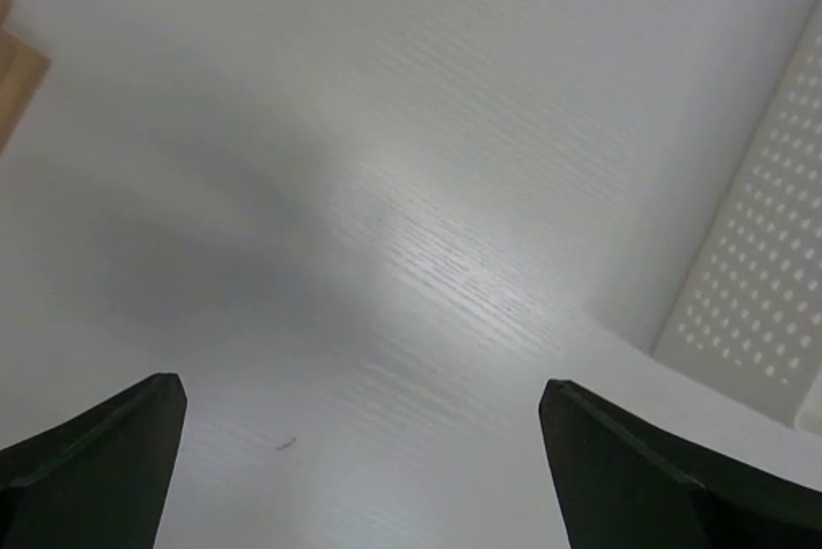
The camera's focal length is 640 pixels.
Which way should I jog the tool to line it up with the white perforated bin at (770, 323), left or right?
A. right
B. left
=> A
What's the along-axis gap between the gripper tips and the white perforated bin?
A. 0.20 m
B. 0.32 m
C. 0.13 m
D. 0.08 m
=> D
